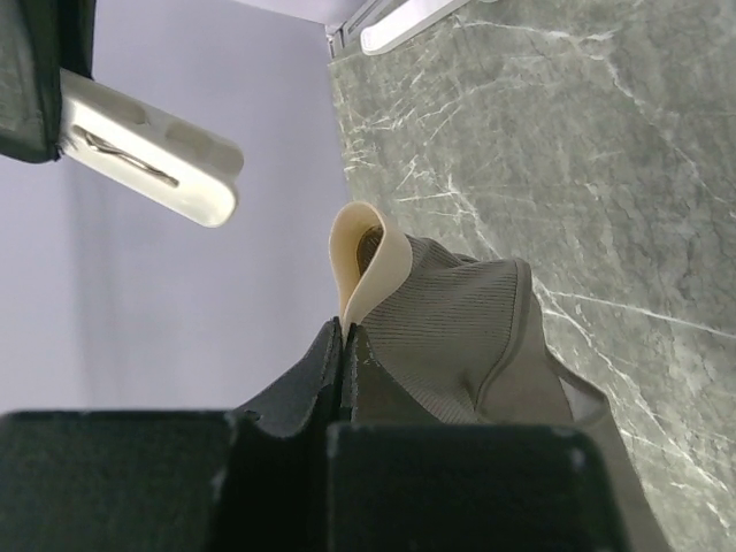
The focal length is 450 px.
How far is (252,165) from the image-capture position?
591mm

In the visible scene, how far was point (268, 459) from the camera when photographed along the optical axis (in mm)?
45

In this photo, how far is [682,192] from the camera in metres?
0.33

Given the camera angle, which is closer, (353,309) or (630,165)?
(353,309)

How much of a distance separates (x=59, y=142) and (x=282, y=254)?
0.50 m

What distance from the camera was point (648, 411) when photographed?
36.4 centimetres

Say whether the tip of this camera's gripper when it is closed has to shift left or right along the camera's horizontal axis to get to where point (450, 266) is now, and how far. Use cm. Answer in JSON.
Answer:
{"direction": "right", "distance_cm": 4.2}

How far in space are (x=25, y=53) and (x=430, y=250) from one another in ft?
0.47

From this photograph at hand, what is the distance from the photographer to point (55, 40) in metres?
0.09

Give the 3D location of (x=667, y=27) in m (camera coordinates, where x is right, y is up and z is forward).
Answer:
(0.221, 0.185, 0.327)

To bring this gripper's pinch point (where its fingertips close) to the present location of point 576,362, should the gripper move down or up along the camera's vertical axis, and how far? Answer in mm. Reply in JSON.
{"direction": "down", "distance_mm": 59}

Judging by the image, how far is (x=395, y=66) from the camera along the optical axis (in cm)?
55.8

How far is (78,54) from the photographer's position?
102 mm

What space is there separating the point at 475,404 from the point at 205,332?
415 mm

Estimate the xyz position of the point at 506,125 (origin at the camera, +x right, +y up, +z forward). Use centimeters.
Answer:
(13.8, 15.1, 44.2)

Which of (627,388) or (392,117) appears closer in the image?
(627,388)

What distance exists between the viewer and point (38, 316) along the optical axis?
44.0 cm

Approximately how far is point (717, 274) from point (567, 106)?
0.18 m

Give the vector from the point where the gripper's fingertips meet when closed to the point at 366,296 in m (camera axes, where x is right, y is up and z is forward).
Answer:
(0.006, 0.012, 0.002)

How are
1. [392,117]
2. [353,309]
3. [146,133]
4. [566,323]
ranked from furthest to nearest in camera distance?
[392,117] → [566,323] → [353,309] → [146,133]

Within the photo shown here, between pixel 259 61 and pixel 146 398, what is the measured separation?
17.96 inches

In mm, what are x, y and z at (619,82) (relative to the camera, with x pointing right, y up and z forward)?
(202, 157, 356)

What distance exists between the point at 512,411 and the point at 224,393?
16.22 inches

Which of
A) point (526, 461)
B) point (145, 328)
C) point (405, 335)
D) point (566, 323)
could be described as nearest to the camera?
point (526, 461)

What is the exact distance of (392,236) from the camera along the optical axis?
15.4 centimetres

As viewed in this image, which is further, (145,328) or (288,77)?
(288,77)

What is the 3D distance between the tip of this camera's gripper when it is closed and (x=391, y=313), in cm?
2.4
